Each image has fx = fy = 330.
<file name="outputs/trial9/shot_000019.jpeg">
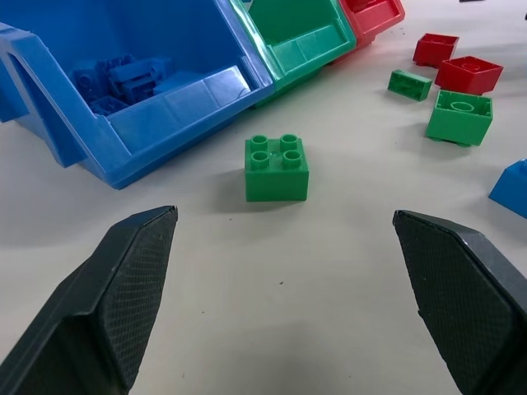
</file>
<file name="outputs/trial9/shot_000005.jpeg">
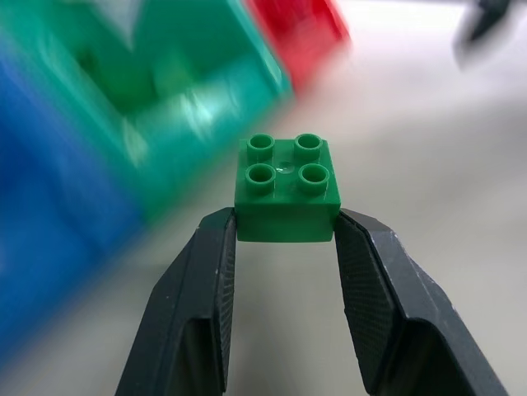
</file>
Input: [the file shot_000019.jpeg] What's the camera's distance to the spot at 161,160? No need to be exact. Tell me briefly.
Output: Around 191 mm.
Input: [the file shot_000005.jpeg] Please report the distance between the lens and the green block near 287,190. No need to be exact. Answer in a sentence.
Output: I'd say 100 mm.
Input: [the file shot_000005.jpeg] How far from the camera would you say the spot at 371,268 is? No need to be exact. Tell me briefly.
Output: Estimated at 70 mm.
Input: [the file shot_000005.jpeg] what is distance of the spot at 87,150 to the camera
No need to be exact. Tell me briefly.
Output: Depth: 100 mm.
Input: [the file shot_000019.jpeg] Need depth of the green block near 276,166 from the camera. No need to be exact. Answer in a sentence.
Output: The depth is 161 mm.
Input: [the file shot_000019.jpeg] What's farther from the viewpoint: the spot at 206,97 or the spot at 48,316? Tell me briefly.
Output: the spot at 206,97
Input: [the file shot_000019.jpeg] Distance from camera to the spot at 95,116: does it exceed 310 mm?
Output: No.
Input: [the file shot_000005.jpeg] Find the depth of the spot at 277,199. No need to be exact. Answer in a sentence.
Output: I'd estimate 97 mm.
